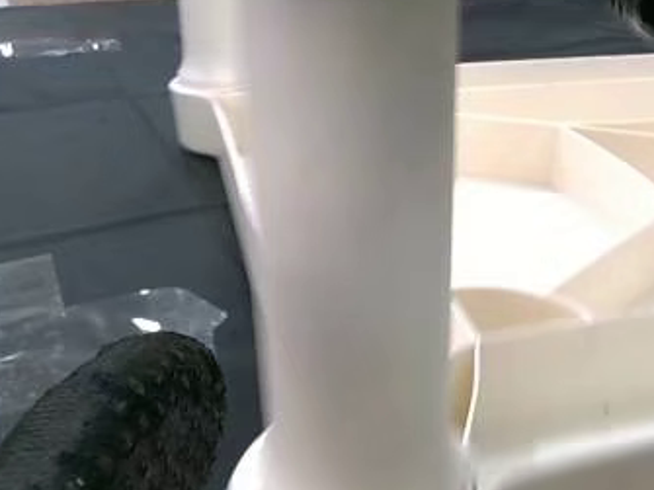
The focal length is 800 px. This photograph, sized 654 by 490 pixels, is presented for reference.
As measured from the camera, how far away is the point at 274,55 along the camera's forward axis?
0.129m

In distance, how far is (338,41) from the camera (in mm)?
122

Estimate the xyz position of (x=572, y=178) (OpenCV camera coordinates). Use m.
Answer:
(0.117, -0.032, 0.367)

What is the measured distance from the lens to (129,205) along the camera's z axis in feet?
1.353

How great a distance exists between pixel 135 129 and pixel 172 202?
0.378 ft

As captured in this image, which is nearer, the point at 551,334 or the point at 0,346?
the point at 551,334

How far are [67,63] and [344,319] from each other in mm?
552

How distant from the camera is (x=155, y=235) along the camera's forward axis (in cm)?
38.2

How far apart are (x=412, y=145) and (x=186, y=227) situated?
0.270m

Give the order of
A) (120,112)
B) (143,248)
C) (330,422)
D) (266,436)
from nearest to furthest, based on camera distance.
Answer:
(330,422) < (266,436) < (143,248) < (120,112)

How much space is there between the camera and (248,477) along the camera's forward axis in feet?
0.606

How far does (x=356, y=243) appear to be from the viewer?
13.8 centimetres

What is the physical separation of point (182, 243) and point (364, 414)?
23.4 centimetres

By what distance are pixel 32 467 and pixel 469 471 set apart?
130 millimetres

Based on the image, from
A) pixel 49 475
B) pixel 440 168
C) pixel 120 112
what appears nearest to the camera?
pixel 49 475

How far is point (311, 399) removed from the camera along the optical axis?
6.21 inches

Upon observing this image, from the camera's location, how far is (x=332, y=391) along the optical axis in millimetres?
155

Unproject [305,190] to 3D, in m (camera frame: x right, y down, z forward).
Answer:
(-0.003, -0.009, 0.137)

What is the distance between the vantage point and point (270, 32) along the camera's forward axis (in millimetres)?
127

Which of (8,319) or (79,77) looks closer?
(8,319)

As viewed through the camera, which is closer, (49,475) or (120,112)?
(49,475)

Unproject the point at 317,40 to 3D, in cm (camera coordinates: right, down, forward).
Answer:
(-0.1, -3.1, 12.3)

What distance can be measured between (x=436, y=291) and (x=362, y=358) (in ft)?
0.062
